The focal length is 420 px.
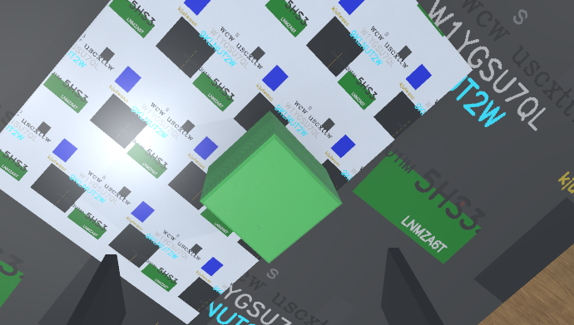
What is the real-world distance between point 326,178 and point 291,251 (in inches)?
2.88

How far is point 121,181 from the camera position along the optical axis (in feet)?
0.70

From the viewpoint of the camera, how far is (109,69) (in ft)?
0.64

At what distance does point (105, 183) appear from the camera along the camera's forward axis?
8.44 inches

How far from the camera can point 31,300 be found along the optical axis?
25.0 centimetres

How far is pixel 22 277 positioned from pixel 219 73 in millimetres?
173

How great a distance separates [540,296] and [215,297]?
1.20 meters

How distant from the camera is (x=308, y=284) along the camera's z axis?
0.26 meters

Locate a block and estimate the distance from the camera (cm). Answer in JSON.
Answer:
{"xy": [269, 189], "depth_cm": 17.6}

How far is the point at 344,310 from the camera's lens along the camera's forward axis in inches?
10.68

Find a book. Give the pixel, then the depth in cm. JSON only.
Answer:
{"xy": [205, 89], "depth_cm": 20.2}

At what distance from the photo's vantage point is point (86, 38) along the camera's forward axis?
7.45 inches

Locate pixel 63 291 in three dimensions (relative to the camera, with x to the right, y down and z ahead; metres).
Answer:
(-0.136, 0.078, 0.249)

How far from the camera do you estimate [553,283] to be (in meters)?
1.16

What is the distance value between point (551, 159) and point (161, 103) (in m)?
0.22

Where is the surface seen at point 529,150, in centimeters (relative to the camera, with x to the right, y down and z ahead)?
(13.6, -0.7, 24.3)
